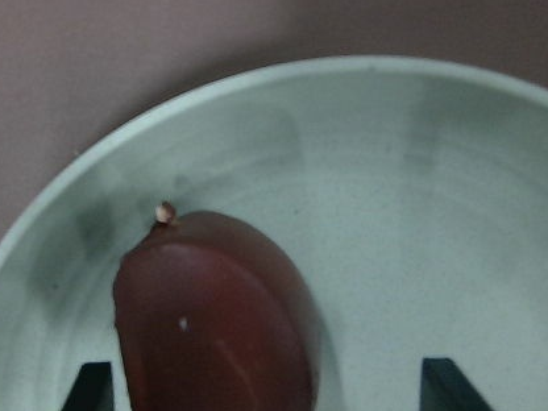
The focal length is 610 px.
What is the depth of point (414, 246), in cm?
15.6
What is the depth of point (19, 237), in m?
0.136
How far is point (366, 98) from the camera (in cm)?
13.6
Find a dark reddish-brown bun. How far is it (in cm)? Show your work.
Pixel: (214, 355)
Edge pixels: (119, 340), (307, 340)
Size in the image = 307 − 119 = 188 px
Actual size ≈ 4.1 cm
Depth = focal length × actual size / size in the image = 610 × 4.1 / 188 = 13.3 cm
